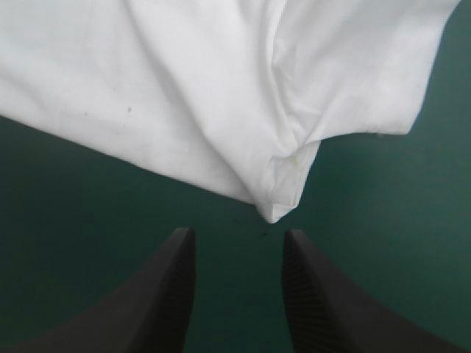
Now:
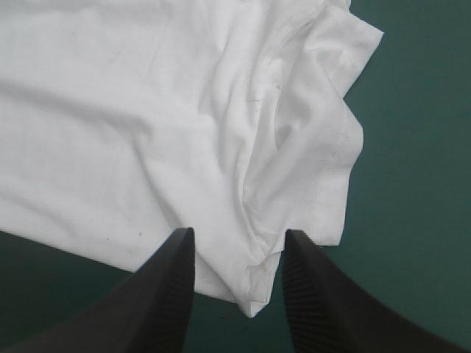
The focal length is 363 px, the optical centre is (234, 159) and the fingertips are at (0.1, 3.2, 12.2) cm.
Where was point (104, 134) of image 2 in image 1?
out of view
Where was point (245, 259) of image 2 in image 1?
[270, 148]
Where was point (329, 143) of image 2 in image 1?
out of view
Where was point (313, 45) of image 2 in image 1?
out of view
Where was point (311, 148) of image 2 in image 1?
out of view
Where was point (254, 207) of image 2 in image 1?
[289, 70]
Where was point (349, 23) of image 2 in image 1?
out of view
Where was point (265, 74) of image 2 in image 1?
out of view
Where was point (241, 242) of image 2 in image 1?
[266, 124]
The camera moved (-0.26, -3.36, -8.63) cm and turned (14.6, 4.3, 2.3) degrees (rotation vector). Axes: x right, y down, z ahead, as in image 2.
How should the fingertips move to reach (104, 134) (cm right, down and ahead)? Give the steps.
Match in image 1: out of view, so can't triangulate
Estimated depth ≈ 31.3 cm
Right of the camera = (x - centre x) × depth / focal length = (104 - 234) × 31.3 / 363 = -11.2 cm
Down from the camera = (y - centre y) × depth / focal length = (134 - 159) × 31.3 / 363 = -2.2 cm
Offset = (right, down, depth) - fingertips = (-11.2, -2.2, 31.3) - (0.1, 3.2, 12.2) = (-11.3, -5.4, 19.1) cm
Is that point where the fingertips would close? no
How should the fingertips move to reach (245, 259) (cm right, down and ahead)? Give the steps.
Match in image 1: (270, 148)
Lens distortion: small
Corrected for the turn = (270, 148) rotated by (-14.6, -4.3, -2.3) degrees = (244, 241)
Shift in y = 241 - 259 = -18 px
Pixels from centre = 241 - 159 = 82 px
Depth = (focal length × move down - pixels from centre × move ahead) / shift = (363 × (-3.36) - 82 × (-8.63)) / (-18) = (-1219.68 - (-707.66)) / (-18) = -512.02 / (-18) = 28.4 cm
Right of the camera = (x - centre x) × depth / focal length = (245 - 234) × 28.4 / 363 = 0.9 cm
Down from the camera = (y - centre y) × depth / focal length = (259 - 159) × 28.4 / 363 = 7.8 cm
Offset = (right, down, depth) - fingertips = (0.9, 7.8, 28.4) - (0.1, 3.2, 12.2) = (0.8, 4.6, 16.2) cm
Is that point where the fingertips would close? no
